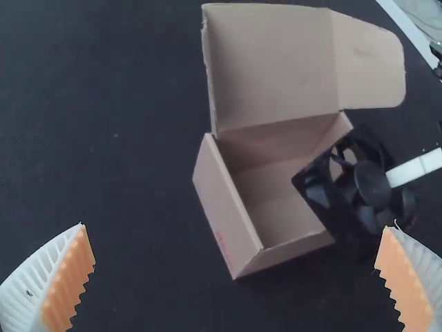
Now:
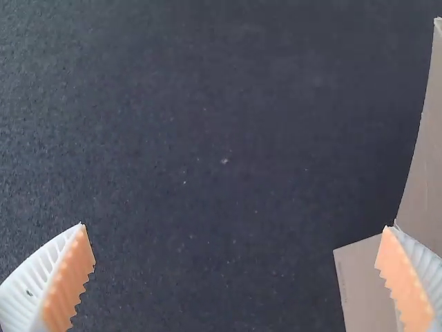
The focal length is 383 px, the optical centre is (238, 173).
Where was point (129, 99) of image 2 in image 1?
[54, 108]
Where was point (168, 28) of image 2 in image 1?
[76, 65]
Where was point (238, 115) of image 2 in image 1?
[122, 109]
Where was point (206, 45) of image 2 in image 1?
[100, 72]
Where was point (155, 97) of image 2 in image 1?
[70, 105]
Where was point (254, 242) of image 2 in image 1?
[138, 180]
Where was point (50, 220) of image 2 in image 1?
[8, 182]
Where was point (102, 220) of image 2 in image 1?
[42, 177]
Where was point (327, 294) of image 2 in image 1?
[193, 209]
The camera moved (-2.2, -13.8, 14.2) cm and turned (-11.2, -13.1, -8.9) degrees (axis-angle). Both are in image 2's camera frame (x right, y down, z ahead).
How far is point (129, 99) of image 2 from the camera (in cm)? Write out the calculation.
In image 1: (54, 108)
Lens distortion: too large to triangulate
Depth ≈ 30.8 cm
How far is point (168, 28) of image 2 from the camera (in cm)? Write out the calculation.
In image 1: (76, 65)
Lens distortion: too large to triangulate
Depth ≈ 33.6 cm
